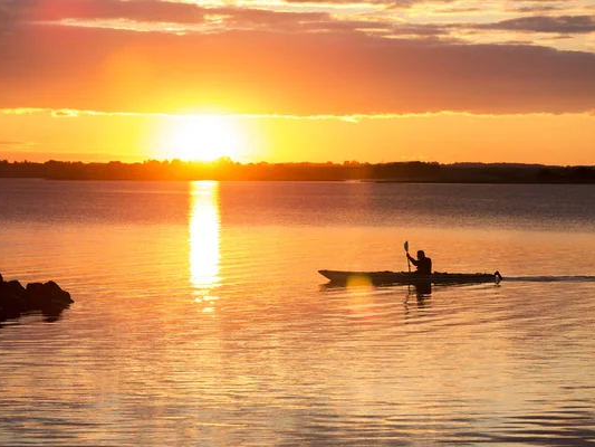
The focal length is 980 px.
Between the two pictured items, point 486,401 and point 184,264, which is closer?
point 486,401

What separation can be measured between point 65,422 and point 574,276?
38670 mm

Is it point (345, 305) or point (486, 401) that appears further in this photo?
point (345, 305)

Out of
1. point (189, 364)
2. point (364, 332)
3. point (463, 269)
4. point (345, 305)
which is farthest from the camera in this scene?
point (463, 269)

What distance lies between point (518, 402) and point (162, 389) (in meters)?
8.61

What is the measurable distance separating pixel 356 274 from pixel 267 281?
4.77 metres

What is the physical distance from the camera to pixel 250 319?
3752 cm

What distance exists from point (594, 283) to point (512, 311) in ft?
42.8

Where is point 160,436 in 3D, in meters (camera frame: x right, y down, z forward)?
(-2.76, 4.27, 19.66)

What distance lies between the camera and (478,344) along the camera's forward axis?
101 ft

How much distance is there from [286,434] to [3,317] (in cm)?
2054

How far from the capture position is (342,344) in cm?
3122

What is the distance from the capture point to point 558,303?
139 ft

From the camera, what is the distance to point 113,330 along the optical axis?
34.3 metres

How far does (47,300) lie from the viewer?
130 feet

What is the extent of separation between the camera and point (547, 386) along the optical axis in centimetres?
2450

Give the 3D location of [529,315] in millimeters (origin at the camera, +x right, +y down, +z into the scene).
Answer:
(9067, 3597, 38340)

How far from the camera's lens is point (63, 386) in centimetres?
2451

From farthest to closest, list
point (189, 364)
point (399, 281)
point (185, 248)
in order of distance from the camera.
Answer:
1. point (185, 248)
2. point (399, 281)
3. point (189, 364)

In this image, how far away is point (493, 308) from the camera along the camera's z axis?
40.8 metres

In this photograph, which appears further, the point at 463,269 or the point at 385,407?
the point at 463,269

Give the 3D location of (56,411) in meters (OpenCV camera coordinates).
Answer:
(-5.37, 4.19, 21.75)

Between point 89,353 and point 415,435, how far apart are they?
13129mm
